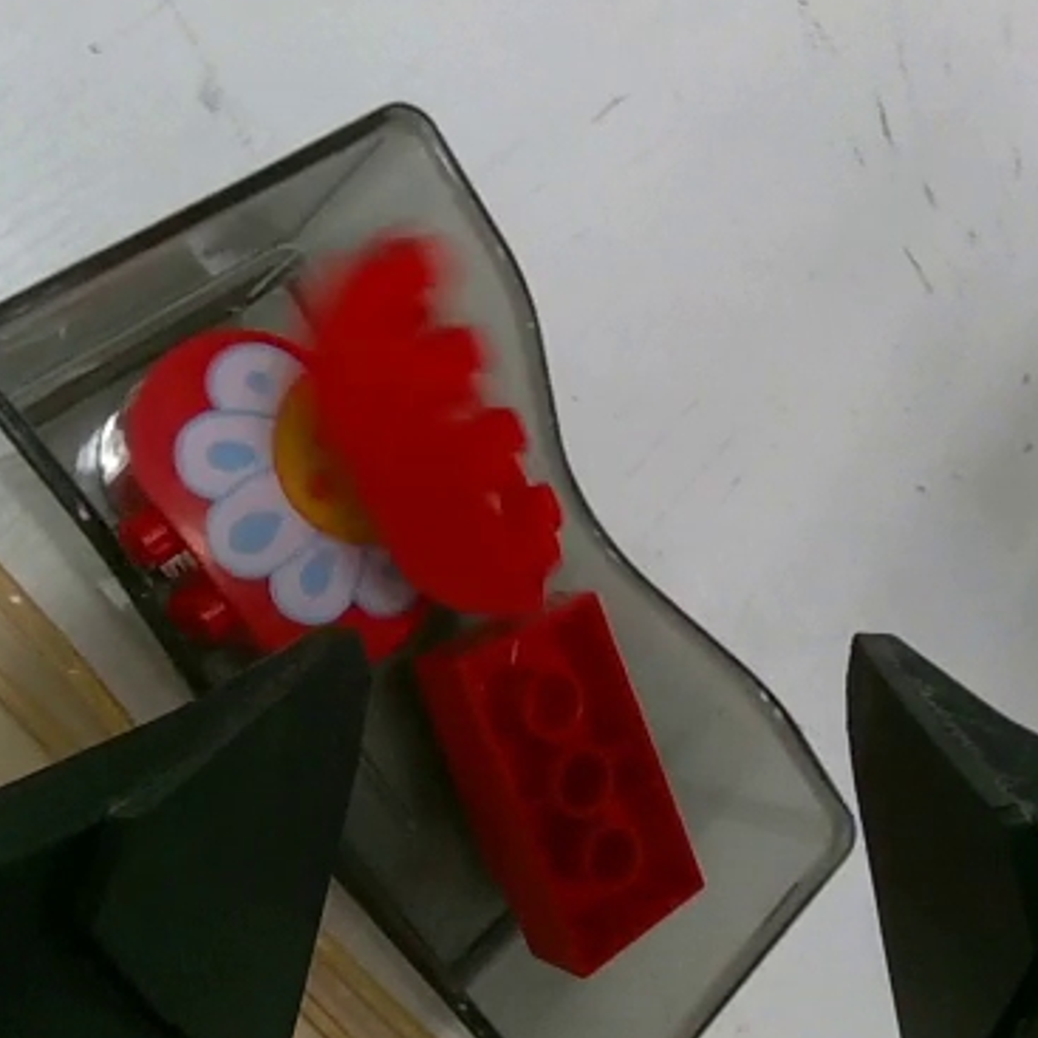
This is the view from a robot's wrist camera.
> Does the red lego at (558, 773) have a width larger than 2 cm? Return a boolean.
True
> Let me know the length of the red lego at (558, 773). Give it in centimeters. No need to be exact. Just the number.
6
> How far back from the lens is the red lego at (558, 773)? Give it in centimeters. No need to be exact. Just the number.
20
